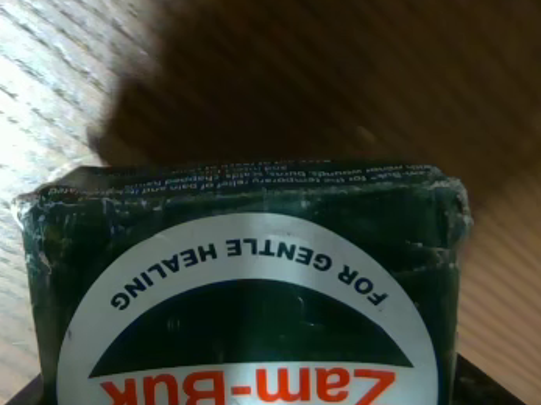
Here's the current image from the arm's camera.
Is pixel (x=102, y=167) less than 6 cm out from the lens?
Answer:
No
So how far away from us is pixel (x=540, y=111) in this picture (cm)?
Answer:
10 cm
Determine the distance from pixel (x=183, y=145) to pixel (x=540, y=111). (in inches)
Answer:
3 in
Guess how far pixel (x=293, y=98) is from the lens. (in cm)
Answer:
9 cm
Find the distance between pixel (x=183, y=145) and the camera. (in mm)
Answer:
96 mm
